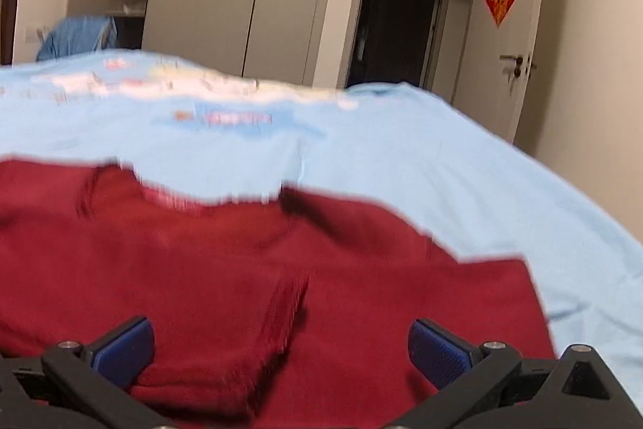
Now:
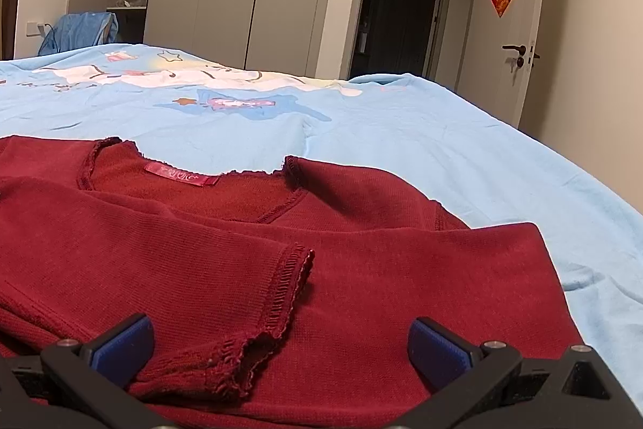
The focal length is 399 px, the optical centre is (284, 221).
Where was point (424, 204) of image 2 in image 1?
[414, 237]
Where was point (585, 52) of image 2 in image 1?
[582, 62]
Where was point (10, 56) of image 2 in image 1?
[8, 61]
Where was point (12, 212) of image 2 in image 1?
[15, 243]
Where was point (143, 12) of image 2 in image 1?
[142, 18]
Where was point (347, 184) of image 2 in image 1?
[340, 215]
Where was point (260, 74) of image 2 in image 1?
[257, 85]
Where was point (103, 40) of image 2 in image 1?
[101, 45]
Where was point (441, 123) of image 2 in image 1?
[437, 139]
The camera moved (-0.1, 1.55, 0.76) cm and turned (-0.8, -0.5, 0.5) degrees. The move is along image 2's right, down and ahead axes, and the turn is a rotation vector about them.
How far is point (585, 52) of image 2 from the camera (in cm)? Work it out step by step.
In image 1: (582, 62)
Lens distortion: too large to triangulate
Depth ≈ 153.6 cm
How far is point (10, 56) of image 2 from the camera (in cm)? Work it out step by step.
In image 1: (8, 61)
Lens distortion: too large to triangulate
Depth ≈ 165.3 cm
